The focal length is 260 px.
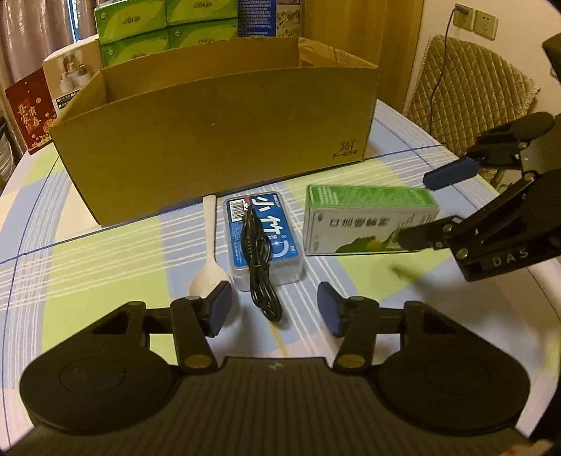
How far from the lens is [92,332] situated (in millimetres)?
64

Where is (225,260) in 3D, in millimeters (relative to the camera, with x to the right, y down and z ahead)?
(-44, 32, 227)

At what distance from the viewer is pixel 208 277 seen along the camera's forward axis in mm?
206

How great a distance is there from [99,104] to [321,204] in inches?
12.66

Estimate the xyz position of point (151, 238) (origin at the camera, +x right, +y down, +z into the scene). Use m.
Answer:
(-0.124, 0.015, 0.241)

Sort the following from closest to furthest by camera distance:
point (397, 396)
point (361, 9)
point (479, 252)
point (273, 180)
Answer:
point (397, 396) → point (479, 252) → point (273, 180) → point (361, 9)

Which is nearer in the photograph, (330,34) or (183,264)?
(183,264)

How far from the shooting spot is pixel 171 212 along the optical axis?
26.6 centimetres

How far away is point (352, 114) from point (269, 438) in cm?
29.1

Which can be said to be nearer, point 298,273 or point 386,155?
point 298,273

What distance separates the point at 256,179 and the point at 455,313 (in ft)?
0.80

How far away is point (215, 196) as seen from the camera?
0.918ft

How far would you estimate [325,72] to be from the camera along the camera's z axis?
0.704 feet

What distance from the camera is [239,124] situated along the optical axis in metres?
0.23

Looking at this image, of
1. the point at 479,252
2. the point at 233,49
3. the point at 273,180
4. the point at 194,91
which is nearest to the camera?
the point at 479,252

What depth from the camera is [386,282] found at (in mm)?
209

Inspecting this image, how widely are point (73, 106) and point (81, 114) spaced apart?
71 mm

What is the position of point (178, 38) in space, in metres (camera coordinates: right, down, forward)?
(-0.180, -0.343, 0.372)

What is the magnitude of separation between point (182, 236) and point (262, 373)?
0.683ft

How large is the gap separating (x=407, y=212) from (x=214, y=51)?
1.160 ft

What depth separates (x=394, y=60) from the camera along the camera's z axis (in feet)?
2.43

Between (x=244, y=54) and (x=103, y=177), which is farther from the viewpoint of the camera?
(x=244, y=54)

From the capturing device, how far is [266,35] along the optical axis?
1.386ft
